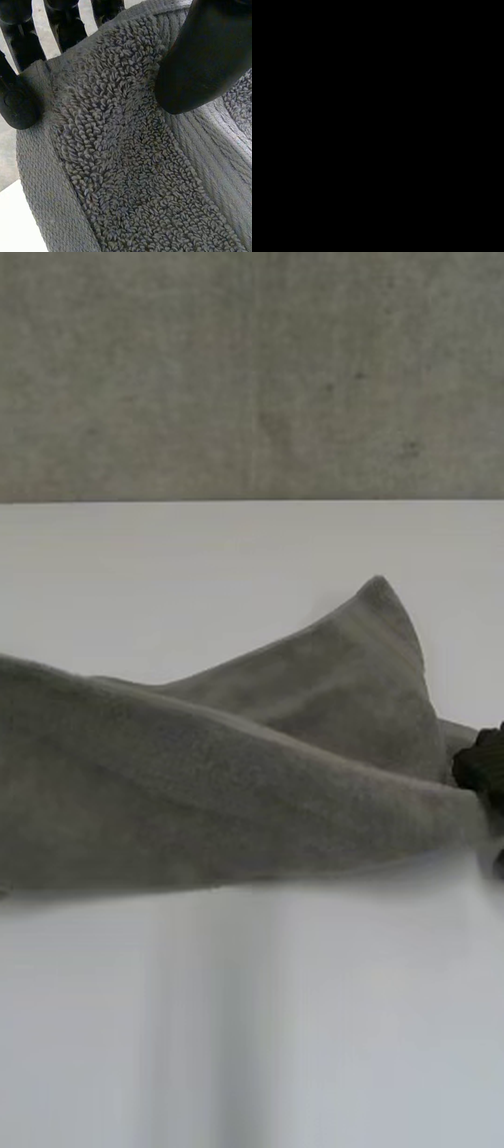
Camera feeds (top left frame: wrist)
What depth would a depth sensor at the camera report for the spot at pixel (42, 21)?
610 mm
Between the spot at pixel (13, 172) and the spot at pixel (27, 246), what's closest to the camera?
the spot at pixel (27, 246)
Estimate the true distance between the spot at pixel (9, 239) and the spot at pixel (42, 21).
482 mm
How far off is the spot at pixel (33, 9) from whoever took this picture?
596 mm
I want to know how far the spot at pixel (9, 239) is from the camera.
455 mm
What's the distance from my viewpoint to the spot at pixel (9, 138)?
639 mm
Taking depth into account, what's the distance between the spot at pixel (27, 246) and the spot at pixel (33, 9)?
507 mm
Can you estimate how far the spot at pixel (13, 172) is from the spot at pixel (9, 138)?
91 mm
